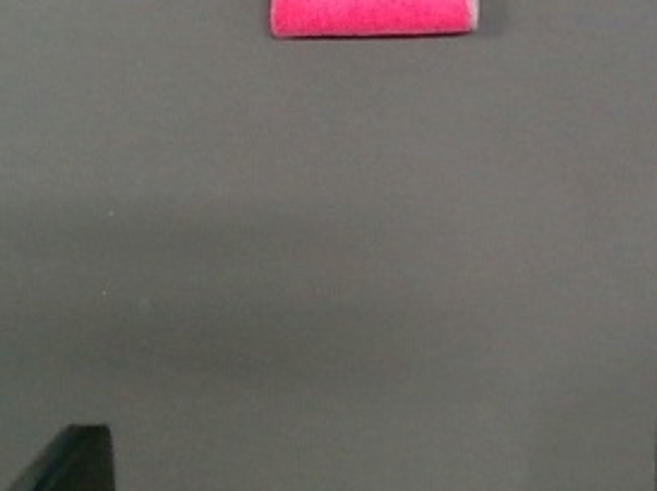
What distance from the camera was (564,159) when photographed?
1.821 feet

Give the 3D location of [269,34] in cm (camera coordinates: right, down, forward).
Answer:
(-3.5, -12.8, 55.8)

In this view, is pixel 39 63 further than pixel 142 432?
No

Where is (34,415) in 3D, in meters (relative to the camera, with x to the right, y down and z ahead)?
(-0.191, 0.110, 0.653)

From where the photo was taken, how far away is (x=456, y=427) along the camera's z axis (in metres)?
0.615

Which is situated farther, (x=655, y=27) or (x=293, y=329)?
(x=293, y=329)

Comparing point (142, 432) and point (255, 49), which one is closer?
point (255, 49)

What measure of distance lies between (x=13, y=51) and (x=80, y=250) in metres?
0.131

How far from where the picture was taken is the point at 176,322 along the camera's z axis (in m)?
0.620

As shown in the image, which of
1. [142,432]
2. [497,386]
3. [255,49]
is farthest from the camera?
[142,432]

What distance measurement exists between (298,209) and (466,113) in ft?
0.396

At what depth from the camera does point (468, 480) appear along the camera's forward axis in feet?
2.049

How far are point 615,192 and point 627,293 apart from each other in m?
0.066

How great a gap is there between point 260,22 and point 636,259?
0.899ft

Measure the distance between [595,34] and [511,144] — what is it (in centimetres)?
8.4

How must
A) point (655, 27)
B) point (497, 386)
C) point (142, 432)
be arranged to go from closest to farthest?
point (655, 27) → point (497, 386) → point (142, 432)

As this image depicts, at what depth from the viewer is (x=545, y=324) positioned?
587 mm

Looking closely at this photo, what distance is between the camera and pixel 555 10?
0.530m

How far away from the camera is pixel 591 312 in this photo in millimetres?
581

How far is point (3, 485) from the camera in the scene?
0.671 metres

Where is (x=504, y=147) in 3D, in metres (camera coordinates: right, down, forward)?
(0.108, -0.060, 0.558)

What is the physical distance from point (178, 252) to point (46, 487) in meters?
0.474

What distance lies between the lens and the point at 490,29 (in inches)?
21.22
